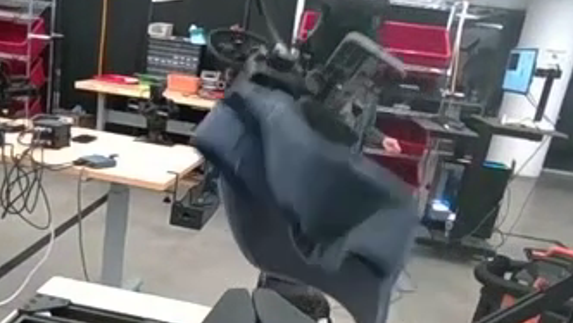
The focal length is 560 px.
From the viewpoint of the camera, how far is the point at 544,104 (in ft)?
13.794

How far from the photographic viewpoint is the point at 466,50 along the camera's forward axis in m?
4.821

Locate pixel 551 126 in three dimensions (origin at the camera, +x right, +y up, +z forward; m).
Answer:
(1.798, 0.220, 4.202)

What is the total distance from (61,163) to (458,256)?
3194 millimetres

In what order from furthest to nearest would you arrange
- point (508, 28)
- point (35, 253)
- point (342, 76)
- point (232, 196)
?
point (508, 28) > point (35, 253) > point (342, 76) > point (232, 196)

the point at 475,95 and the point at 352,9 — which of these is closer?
the point at 352,9

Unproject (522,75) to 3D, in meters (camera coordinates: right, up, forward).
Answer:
(1.609, 0.582, 4.249)

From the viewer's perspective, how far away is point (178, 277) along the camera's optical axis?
314.3 centimetres

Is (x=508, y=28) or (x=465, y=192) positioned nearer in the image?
(x=465, y=192)

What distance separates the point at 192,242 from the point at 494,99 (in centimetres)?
261.6

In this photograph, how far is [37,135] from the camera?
2240 mm

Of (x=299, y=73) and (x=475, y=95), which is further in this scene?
(x=475, y=95)

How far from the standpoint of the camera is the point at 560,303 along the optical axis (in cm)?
71.8

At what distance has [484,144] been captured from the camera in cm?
429.5

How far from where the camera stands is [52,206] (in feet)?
11.993

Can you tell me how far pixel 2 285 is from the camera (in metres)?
2.645

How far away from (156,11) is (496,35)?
2935 mm

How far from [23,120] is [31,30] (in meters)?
2.964

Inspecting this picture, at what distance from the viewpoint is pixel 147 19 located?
5.308 metres

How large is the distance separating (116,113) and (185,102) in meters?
0.652

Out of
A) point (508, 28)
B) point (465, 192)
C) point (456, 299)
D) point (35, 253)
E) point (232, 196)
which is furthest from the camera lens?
point (508, 28)

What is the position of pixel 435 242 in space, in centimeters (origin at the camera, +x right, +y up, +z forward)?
(111.4, -62.7, 442.0)

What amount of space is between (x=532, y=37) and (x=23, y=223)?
4.200 m
